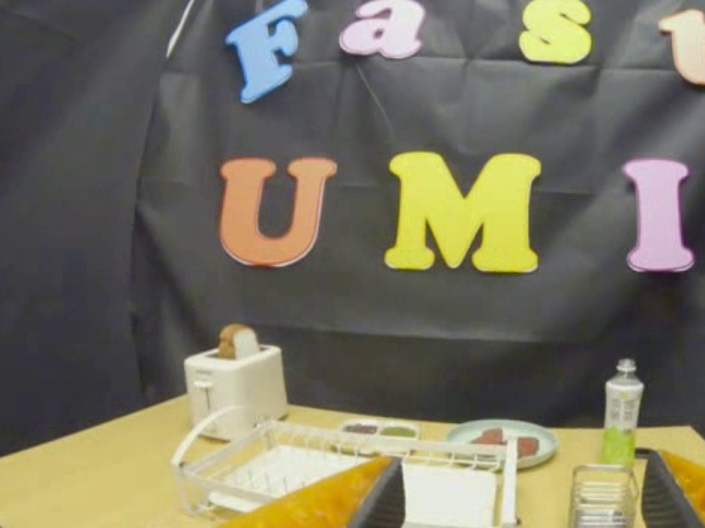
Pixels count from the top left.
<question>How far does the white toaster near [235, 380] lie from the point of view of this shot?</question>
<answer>0.775 meters.</answer>
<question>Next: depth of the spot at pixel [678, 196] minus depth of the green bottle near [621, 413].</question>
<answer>0.285 meters.</answer>
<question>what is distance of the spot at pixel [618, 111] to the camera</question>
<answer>0.960 meters.</answer>
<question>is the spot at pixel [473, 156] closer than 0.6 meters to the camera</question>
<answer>No.</answer>
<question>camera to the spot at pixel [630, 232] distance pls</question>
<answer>0.924 meters.</answer>
